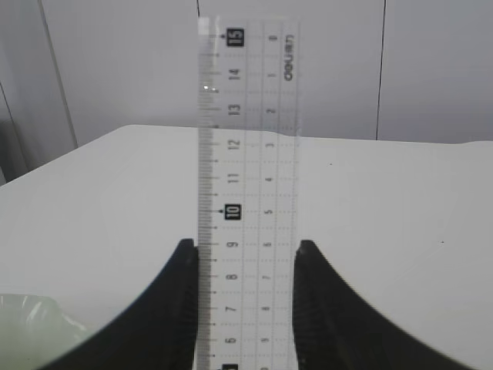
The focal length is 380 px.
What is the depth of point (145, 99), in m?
1.00
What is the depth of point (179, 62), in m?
0.93
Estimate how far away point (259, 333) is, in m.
0.11
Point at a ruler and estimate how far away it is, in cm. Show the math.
Position in the image: (249, 59)
Endpoints: (199, 193), (296, 194)
Size in pixels = sqrt((296 - 199)^2 + (194 - 193)^2) = 97 px
Real size ≈ 2.8 cm
Distance from the camera = focal length * real size / size in pixels = 380 * 2.8 / 97 = 11.0 cm
